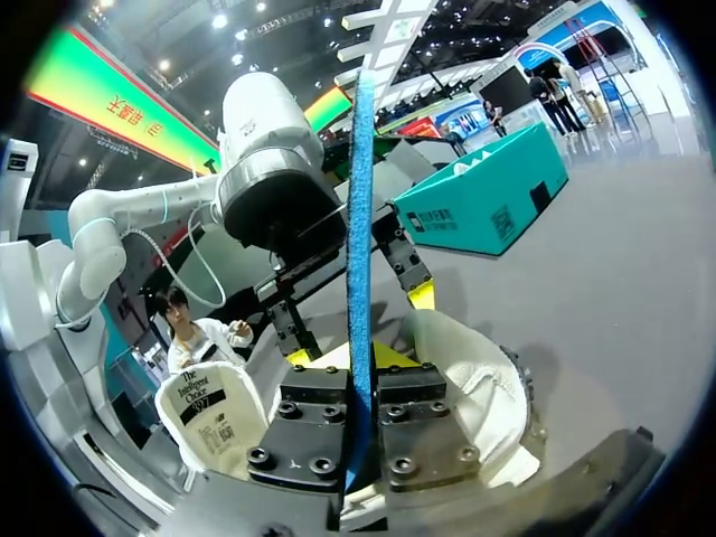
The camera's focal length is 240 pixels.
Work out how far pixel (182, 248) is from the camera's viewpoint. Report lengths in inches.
90.2 in
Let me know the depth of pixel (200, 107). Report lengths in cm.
368.1 cm
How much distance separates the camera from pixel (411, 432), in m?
0.055 m
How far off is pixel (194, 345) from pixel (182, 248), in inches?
74.2 in
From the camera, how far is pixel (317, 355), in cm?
17.3 cm
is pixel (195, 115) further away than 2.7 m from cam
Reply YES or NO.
YES
